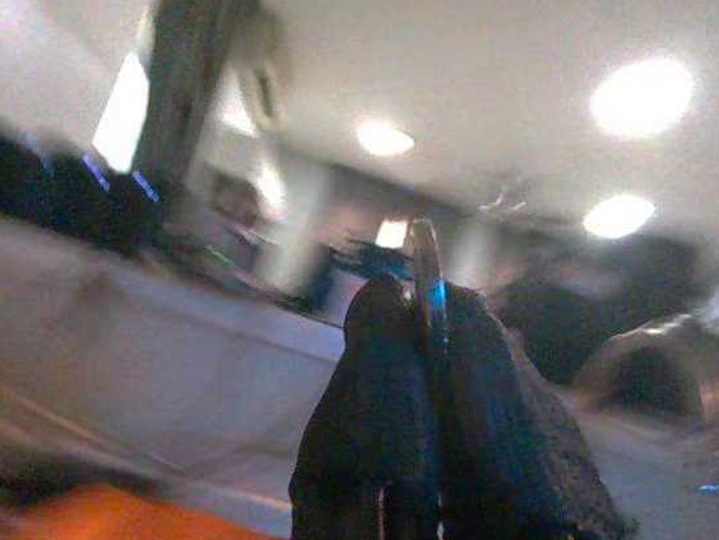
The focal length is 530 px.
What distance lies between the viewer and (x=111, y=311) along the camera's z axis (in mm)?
528

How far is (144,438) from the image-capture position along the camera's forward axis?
0.528 meters

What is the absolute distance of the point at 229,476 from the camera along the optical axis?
534mm

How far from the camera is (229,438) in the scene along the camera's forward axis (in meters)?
0.532

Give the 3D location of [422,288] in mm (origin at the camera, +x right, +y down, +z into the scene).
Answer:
(10, 3, 80)

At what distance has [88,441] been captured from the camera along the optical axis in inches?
20.63

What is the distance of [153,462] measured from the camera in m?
0.527

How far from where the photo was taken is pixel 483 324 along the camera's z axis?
0.076 metres

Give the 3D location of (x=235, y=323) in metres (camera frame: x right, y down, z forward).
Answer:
(-0.121, 0.053, 0.531)

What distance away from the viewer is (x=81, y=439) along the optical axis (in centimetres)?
52.4

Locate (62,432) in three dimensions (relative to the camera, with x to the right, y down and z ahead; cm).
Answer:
(-28.8, 15.7, 52.3)

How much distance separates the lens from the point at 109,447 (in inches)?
20.67
